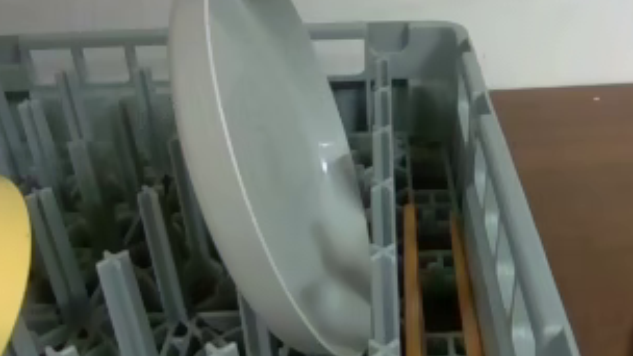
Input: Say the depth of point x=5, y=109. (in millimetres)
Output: Around 528 mm.
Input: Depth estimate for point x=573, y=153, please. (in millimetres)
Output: Estimated at 508 mm.
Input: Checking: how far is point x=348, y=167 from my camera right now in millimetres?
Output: 382 mm from the camera.
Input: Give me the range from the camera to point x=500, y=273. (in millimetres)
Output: 279 mm from the camera.
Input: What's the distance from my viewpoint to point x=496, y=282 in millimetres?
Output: Looks like 278 mm.
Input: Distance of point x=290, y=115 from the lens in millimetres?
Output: The camera is 365 mm from point x=290, y=115.
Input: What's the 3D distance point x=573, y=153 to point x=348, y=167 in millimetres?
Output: Close to 220 mm.
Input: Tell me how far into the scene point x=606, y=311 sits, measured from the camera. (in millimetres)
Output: Roughly 351 mm from the viewpoint.
